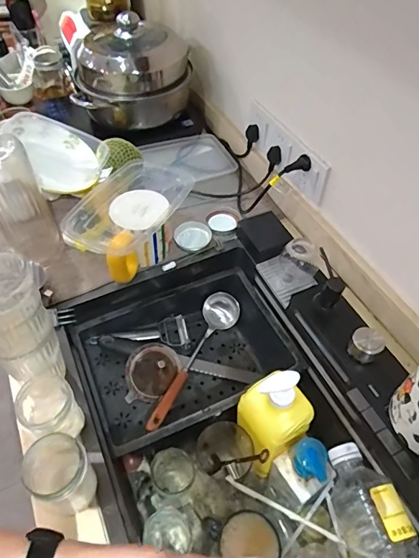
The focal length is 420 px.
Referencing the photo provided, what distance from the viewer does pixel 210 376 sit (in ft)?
2.368

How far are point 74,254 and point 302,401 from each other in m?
0.440

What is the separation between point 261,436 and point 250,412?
1.37 inches

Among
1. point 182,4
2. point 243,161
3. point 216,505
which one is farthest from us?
point 182,4

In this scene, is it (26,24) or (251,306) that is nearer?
(251,306)

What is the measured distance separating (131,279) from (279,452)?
0.351 m

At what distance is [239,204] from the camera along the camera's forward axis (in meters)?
0.825

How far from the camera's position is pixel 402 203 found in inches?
31.74

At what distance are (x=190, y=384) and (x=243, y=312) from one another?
16.6 cm

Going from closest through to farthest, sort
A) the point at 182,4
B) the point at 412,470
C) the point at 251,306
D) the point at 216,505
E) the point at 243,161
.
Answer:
1. the point at 412,470
2. the point at 216,505
3. the point at 251,306
4. the point at 243,161
5. the point at 182,4

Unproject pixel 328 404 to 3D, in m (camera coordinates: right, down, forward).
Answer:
(0.182, 0.192, 0.655)

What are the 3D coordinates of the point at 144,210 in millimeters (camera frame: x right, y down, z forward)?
(-105, -111, 667)

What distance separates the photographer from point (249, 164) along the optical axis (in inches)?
34.23

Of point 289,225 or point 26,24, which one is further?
point 26,24

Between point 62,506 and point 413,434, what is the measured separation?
1.360ft

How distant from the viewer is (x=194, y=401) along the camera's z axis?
2.310ft

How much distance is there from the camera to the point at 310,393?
67.7 centimetres

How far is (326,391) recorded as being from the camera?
65.9cm

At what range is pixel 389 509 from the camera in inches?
19.35

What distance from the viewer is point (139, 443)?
1.954ft

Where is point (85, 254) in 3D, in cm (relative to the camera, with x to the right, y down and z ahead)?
(-21.6, -4.3, 72.6)

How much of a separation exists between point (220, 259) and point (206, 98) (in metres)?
0.459

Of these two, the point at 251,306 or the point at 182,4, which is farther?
the point at 182,4
